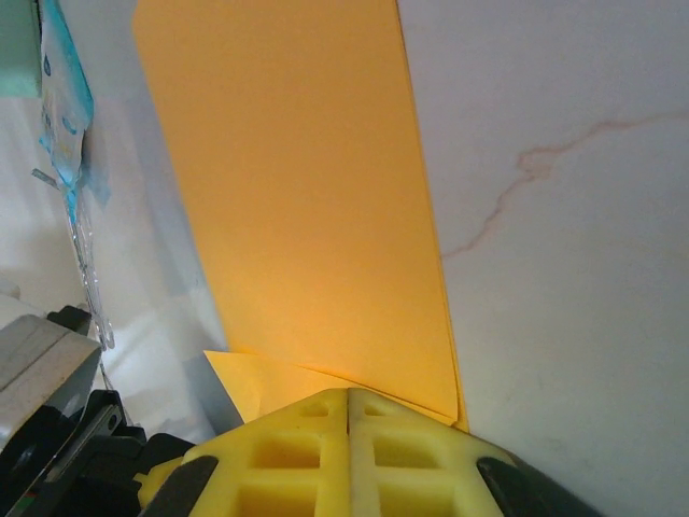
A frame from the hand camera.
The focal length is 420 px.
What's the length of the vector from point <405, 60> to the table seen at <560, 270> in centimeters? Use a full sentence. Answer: The estimated distance from the table seen at <560, 270> to point <405, 60> is 3.7 centimetres.
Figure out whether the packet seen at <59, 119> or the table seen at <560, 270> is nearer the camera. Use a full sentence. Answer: Looking at the table seen at <560, 270> and the packet seen at <59, 119>, what sits nearer the lens is the table.
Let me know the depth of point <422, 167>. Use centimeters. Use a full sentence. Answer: The distance between the camera and point <422, 167> comes out to 6.5 centimetres.
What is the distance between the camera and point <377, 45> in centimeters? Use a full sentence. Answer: The distance from the camera to point <377, 45> is 6.6 centimetres.
